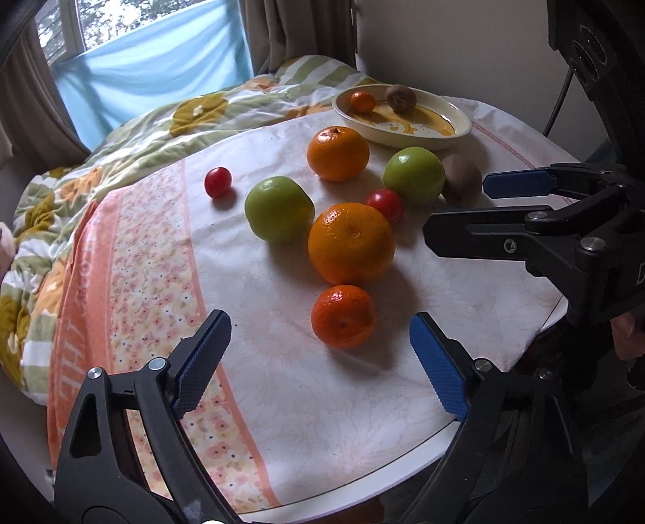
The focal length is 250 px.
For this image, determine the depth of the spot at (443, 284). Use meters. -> 0.17 m
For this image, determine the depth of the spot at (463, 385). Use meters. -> 0.06 m
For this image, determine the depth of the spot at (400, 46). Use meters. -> 0.86 m
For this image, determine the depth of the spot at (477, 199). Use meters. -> 0.22 m
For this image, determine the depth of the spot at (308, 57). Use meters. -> 0.92 m
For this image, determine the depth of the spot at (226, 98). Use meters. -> 0.75 m
